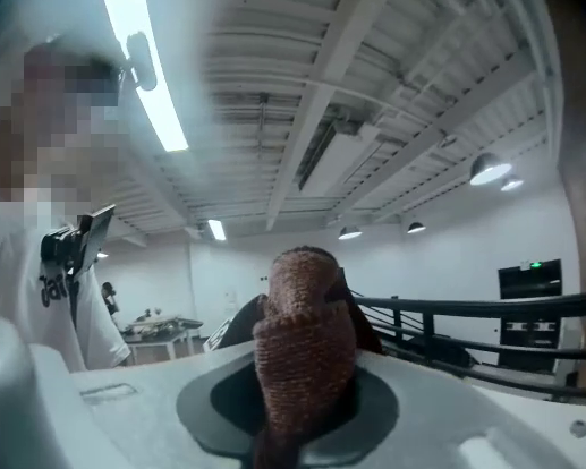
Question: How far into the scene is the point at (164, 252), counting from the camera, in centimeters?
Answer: The point at (164, 252) sits about 406.4 cm away.

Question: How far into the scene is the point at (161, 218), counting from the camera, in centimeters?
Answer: The point at (161, 218) sits about 341.1 cm away.

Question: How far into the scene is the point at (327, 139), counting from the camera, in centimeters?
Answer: The point at (327, 139) sits about 195.1 cm away.

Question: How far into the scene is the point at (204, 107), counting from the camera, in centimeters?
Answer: The point at (204, 107) sits about 142.9 cm away.

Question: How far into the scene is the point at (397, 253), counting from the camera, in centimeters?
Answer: The point at (397, 253) sits about 563.6 cm away.

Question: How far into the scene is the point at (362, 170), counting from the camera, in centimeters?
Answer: The point at (362, 170) sits about 307.2 cm away.

